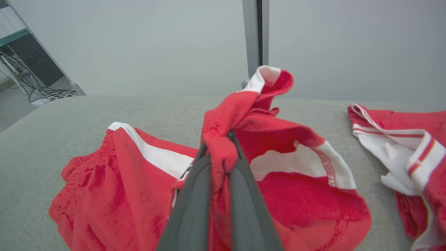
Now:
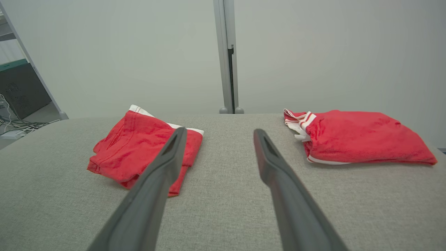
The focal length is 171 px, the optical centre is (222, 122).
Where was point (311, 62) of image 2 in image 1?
[391, 12]
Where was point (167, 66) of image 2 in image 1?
[172, 23]
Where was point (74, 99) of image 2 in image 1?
[80, 69]
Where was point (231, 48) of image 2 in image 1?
out of view
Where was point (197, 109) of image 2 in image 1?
[214, 81]
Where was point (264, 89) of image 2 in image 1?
[307, 55]
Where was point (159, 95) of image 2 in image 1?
[167, 63]
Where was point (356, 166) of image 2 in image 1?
out of view
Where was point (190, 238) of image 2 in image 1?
out of view
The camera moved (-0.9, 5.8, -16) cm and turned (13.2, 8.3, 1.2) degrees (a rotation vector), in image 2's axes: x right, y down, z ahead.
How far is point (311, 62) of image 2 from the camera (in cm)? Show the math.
In image 1: (391, 12)
Lens distortion: too large to triangulate
Estimated depth ≈ 60.9 cm
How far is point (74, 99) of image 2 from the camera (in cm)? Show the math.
In image 1: (80, 69)
Lens distortion: small
Corrected for the turn = (80, 69) rotated by (-13.2, -8.3, -1.2) degrees = (40, 109)
Shift in x = 40 - 74 = -34 px
Pixels from centre = 40 - 222 = -182 px
Depth = (focal length · move right - pixels from centre · move ahead) / shift = (171 · (-0.9) - (-182) · (-16)) / (-34) = (-153.9 - 2912) / (-34) = -3065.9 / (-34) = 90.2 cm
